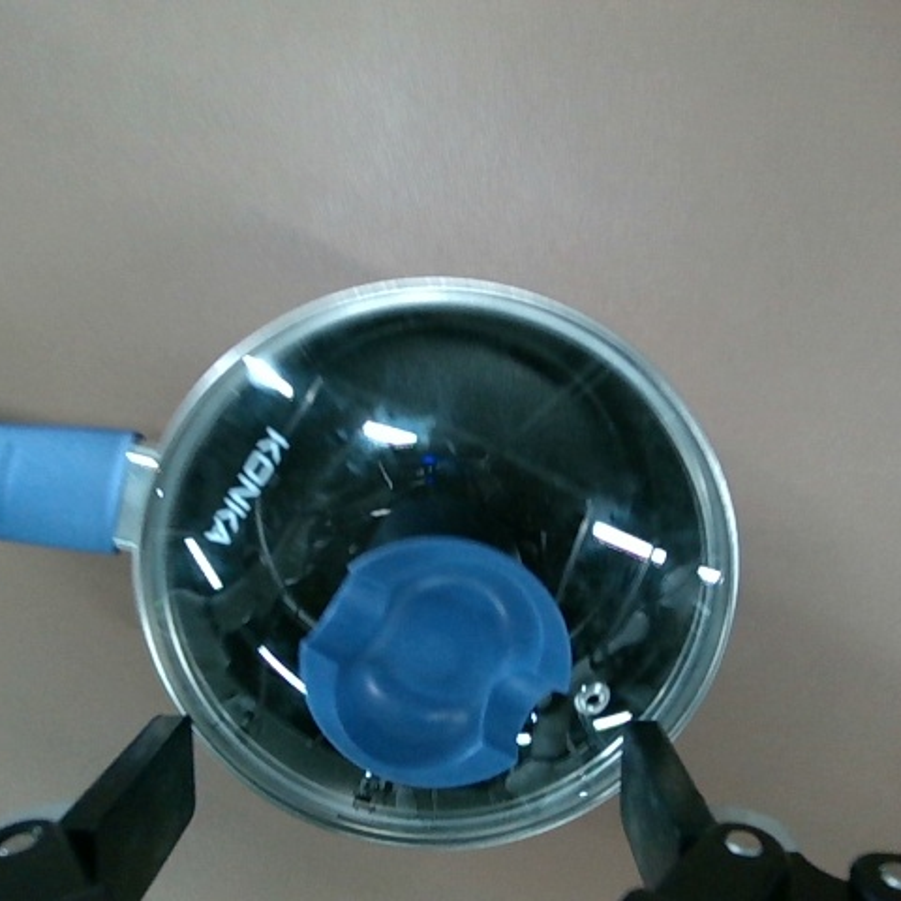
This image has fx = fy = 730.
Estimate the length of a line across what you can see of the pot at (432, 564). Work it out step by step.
Real span ≈ 15.7 cm
Edges: (250, 336), (369, 838)
Span in the image = sqrt((369 - 250)^2 + (838 - 336)^2) = 516 px
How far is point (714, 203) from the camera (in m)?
0.27
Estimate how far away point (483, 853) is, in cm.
33.0
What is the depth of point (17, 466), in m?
0.21
